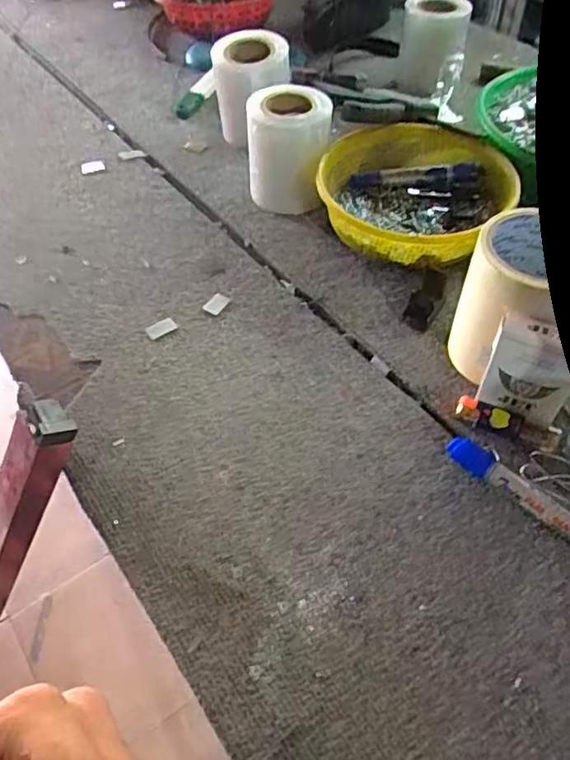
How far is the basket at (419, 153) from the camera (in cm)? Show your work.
Edge pixels: (317, 191), (521, 191)
True size ≈ 20.9 cm
Size in pixels = 521 - 317 = 204 px
Focal length ≈ 610 px
Distance = focal length * true size / size in pixels = 610 * 20.9 / 204 = 62.5 cm
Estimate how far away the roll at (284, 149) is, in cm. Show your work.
Edge pixels: (290, 83), (280, 214)
True size ≈ 14.1 cm
Size in pixels = sqrt((290 - 280)^2 + (214 - 83)^2) = 131 px
Distance = focal length * true size / size in pixels = 610 * 14.1 / 131 = 65.7 cm
